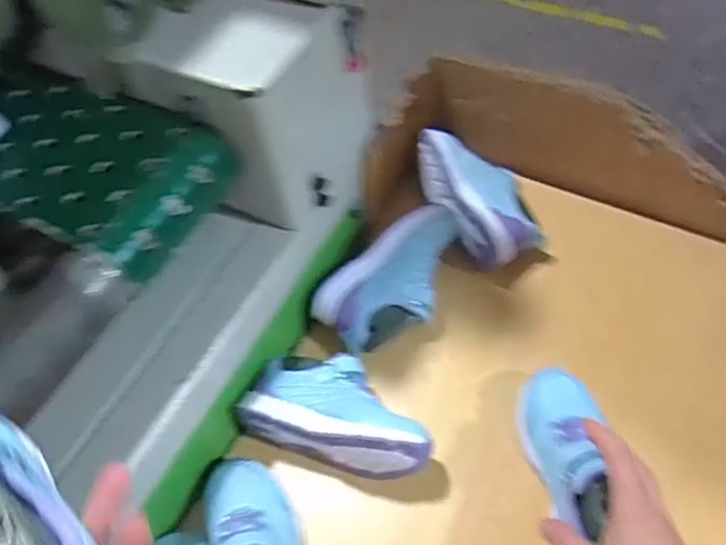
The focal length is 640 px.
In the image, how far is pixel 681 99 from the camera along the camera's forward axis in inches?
78.79

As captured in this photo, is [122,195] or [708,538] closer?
[122,195]

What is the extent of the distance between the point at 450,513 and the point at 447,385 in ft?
0.39

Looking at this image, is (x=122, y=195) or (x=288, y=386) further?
(x=288, y=386)

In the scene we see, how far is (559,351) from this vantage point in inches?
24.99

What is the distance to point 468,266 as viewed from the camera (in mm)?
696

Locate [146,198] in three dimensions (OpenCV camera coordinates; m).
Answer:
(-0.163, -0.056, 0.482)

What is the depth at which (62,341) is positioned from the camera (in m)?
0.43

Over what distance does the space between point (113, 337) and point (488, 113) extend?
47.4 centimetres

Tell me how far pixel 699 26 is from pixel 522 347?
1926 mm

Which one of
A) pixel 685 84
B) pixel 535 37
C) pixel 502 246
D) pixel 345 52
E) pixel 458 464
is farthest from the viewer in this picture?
pixel 535 37

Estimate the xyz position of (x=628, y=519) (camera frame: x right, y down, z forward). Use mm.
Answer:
(192, 178, 461)

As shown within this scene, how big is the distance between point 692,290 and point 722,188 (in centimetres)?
11.7

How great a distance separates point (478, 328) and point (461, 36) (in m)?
2.04

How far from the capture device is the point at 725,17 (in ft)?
6.47

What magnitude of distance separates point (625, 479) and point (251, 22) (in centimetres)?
45.0

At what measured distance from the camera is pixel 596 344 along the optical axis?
62.9 cm

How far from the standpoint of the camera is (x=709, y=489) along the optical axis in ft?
1.84

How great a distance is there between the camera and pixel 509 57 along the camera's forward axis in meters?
2.38

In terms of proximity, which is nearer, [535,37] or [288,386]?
[288,386]

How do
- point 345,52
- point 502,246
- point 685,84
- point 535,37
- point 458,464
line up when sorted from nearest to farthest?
point 345,52 < point 458,464 < point 502,246 < point 685,84 < point 535,37

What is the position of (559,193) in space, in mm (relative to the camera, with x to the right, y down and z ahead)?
(224, -91, 728)

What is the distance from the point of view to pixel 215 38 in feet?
1.62
